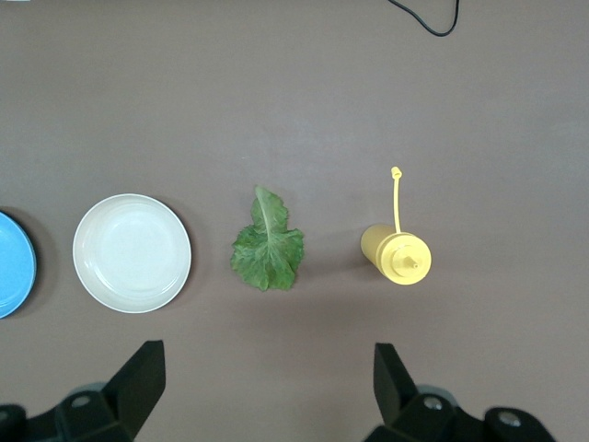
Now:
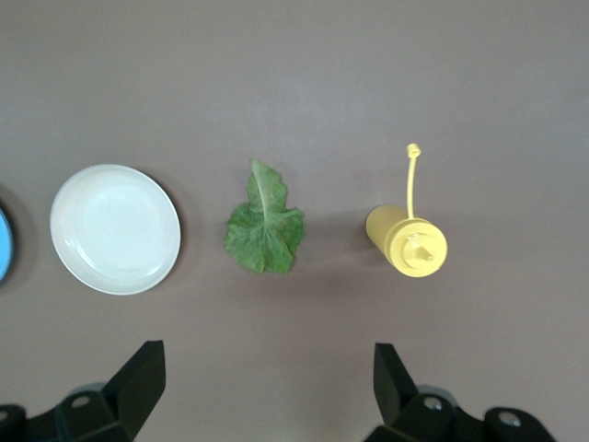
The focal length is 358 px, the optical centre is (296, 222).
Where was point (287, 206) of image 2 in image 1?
[288, 228]
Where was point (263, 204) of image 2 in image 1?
[267, 226]
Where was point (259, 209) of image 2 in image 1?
[263, 231]
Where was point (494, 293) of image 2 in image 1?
[483, 303]
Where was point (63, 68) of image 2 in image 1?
[89, 110]
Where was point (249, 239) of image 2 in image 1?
[254, 259]
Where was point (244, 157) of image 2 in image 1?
[248, 184]
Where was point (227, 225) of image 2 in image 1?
[234, 246]
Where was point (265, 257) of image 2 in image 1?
[269, 275]
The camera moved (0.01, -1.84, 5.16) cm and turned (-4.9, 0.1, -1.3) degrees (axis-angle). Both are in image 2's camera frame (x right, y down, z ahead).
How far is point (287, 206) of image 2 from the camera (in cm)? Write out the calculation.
Same point in image 1: (288, 228)
Lens distortion: small
With the camera's turn undone = (288, 228) rotated by (4.9, -0.1, 1.3) degrees = (288, 197)
Shift in y = 197 - 206 = -9 px, too small to triangulate
Depth ~ 54.3 cm
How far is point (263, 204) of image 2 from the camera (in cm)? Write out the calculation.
Same point in image 1: (267, 226)
Lens distortion: small
With the camera's turn undone = (267, 226) rotated by (4.9, -0.1, 1.3) degrees = (267, 195)
Shift in y = 195 - 204 = -9 px, too small to triangulate
Depth ~ 52.5 cm
